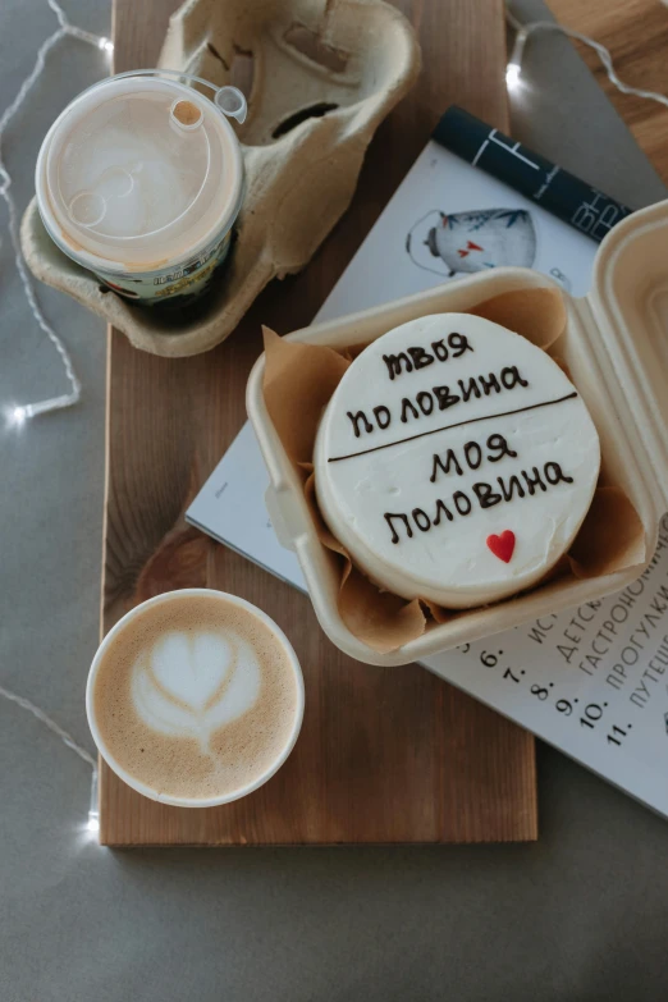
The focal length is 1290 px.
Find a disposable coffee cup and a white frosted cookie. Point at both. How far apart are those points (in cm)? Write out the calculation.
Disposable coffee cup: at (143, 183), depth ≈ 50.6 cm
White frosted cookie: at (456, 460), depth ≈ 51.2 cm
Offset in the image plane ≈ 16.4 cm
Depth offset = 51.2 − 50.6 = 0.6 cm
Straight-line distance = √(offset in the image plane² + depth offset²) = √(16.4² + 0.6²) = 16.4 cm
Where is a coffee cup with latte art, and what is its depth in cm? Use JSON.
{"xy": [196, 699], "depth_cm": 54.0}
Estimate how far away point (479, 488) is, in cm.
51.0
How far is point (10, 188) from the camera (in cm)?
67.0
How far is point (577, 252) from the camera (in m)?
0.610
